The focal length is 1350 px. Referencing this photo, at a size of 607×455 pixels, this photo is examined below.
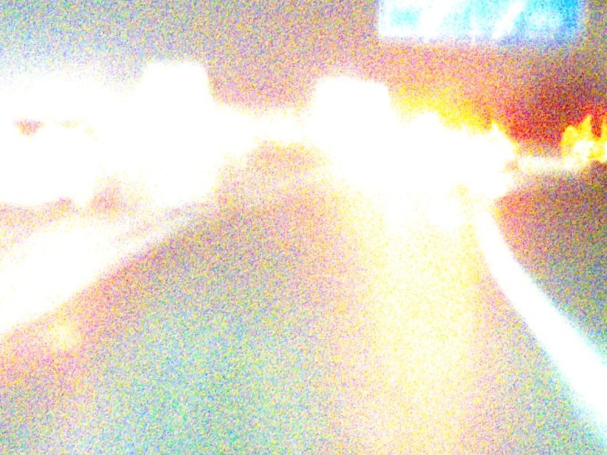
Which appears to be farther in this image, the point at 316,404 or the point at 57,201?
the point at 57,201

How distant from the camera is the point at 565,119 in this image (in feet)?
179

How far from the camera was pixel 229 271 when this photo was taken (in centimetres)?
1456

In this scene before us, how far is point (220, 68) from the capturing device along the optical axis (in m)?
54.8

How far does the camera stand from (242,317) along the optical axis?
11.0m

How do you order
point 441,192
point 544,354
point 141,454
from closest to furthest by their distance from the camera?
point 141,454 < point 544,354 < point 441,192

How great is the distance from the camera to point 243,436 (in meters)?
6.86

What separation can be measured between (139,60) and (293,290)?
42798mm

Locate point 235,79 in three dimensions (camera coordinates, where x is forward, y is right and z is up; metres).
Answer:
(54.63, -2.76, 5.73)

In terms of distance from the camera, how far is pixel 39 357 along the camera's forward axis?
9132mm

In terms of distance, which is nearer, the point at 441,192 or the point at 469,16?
the point at 441,192

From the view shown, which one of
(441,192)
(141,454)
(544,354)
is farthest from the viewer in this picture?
(441,192)

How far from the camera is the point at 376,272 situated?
14.6 metres

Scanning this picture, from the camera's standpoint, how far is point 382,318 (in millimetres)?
11078

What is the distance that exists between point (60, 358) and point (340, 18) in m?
46.7

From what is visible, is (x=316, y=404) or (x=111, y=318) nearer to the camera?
(x=316, y=404)

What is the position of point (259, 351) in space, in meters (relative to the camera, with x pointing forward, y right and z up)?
(9.69, -0.31, -0.84)

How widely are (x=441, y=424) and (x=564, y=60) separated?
48.6 metres

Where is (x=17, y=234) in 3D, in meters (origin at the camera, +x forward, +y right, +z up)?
(21.32, -4.48, -0.09)

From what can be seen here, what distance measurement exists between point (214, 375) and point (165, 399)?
803 millimetres

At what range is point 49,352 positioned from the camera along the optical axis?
30.9 ft

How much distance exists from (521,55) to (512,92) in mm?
1457

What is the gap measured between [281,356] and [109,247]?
25.7ft
